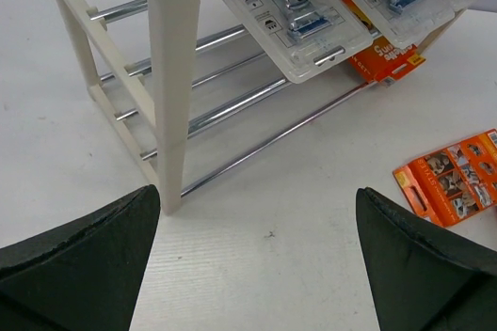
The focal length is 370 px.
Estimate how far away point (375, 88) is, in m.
0.571
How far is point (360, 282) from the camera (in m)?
0.441
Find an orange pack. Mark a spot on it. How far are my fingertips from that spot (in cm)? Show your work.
Where the fingertips would meet: pixel (258, 193), depth ≈ 14.9 cm
Orange pack: pixel (452, 183), depth ≈ 50.1 cm
Forward = object depth - fingertip depth = 50.1 - 14.9 = 35.2 cm
Right of the fingertips ≈ 25.2 cm
Down from the fingertips ≈ 2.8 cm
Total distance = √(forward² + right² + down²) = √(35.2² + 25.2² + 2.8²) = 43.4 cm
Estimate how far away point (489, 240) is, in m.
0.509
